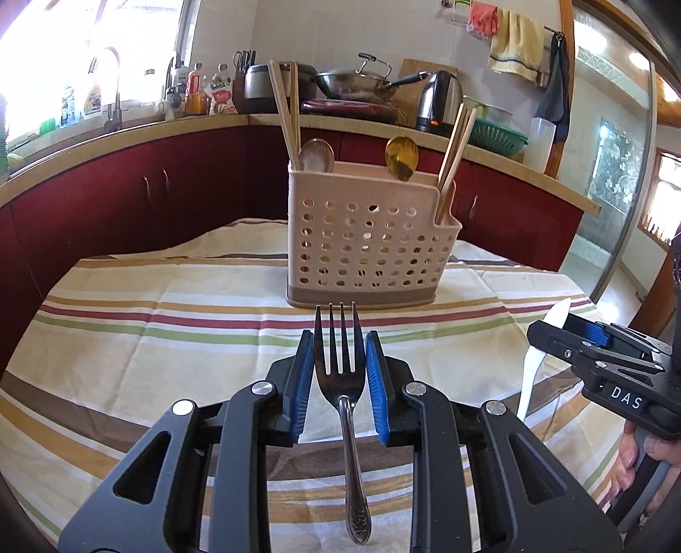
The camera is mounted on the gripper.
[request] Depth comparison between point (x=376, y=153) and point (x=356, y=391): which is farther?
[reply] point (x=376, y=153)
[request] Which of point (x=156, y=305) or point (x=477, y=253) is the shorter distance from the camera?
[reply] point (x=156, y=305)
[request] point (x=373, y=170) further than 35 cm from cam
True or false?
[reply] false
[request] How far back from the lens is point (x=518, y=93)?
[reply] 74.1 cm
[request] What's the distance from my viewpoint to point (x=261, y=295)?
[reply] 28.8 cm
